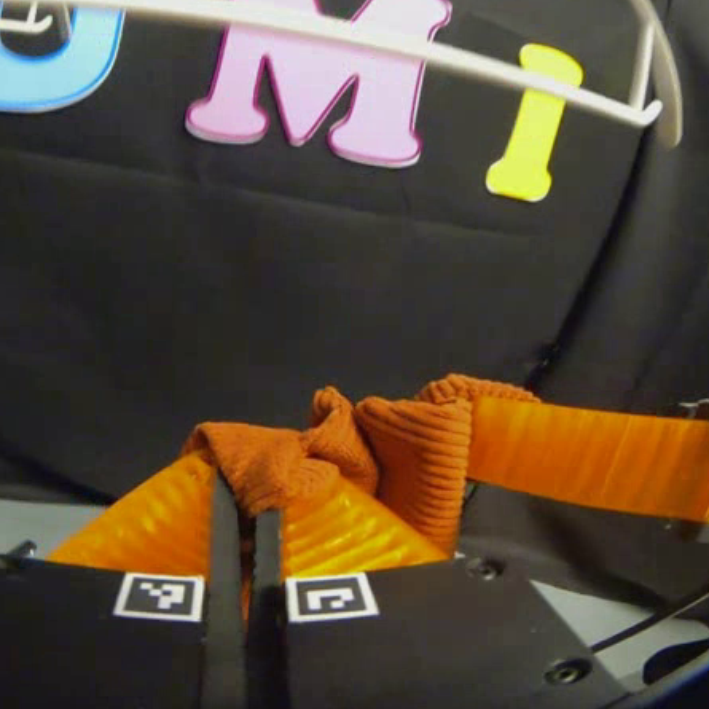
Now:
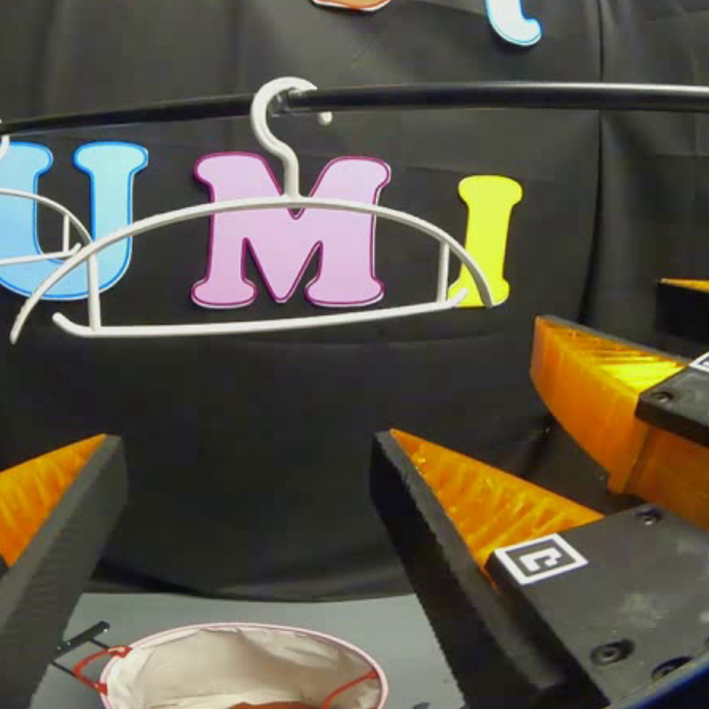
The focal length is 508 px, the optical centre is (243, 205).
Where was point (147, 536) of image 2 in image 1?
[76, 430]
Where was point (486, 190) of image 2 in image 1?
[547, 63]
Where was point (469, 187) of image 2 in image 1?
[530, 54]
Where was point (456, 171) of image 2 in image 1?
[519, 34]
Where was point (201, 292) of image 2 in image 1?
[198, 116]
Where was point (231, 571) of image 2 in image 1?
hidden
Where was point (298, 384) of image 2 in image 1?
[296, 260]
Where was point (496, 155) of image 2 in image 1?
[561, 31]
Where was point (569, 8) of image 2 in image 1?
out of view
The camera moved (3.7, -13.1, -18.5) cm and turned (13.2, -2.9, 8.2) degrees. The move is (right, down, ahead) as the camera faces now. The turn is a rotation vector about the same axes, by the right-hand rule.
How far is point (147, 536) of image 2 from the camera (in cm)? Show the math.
Match in image 1: (76, 430)
Lens distortion: too large to triangulate
Depth ≈ 86.1 cm
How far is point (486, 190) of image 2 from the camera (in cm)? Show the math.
Match in image 1: (547, 63)
Lens distortion: too large to triangulate
Depth ≈ 92.6 cm
